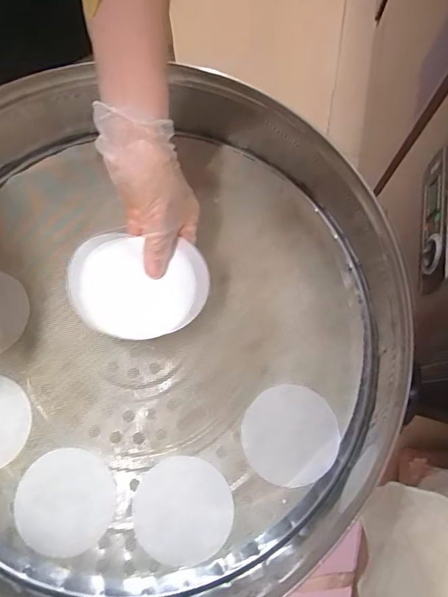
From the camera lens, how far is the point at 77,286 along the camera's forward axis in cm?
39.1

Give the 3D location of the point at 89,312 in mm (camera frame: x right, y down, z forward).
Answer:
(-125, 13, 389)

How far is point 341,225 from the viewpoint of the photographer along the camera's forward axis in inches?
18.62

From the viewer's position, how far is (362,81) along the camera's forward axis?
3.967 feet

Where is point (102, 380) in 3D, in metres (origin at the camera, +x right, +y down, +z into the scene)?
(-0.128, 0.087, 0.442)

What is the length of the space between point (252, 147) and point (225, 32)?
1295mm

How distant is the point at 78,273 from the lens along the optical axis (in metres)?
0.392

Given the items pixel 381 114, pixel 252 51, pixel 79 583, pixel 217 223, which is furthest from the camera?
pixel 252 51

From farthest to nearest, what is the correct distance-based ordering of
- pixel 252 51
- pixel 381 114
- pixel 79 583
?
pixel 252 51, pixel 381 114, pixel 79 583

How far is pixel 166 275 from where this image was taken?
392 millimetres

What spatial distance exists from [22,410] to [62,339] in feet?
0.267

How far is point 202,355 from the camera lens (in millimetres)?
446

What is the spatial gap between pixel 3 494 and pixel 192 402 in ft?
0.670

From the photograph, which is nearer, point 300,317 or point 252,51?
point 300,317

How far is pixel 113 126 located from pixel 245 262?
198 millimetres

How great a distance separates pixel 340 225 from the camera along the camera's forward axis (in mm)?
474

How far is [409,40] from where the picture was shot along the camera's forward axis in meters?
0.863

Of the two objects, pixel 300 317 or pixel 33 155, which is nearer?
pixel 300 317

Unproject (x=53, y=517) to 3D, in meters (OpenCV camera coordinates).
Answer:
(-0.165, 0.213, 0.406)

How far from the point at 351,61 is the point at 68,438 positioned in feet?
4.266

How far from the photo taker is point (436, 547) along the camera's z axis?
0.416 m

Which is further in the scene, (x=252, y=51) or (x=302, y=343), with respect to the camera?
(x=252, y=51)

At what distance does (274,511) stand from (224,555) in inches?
2.42
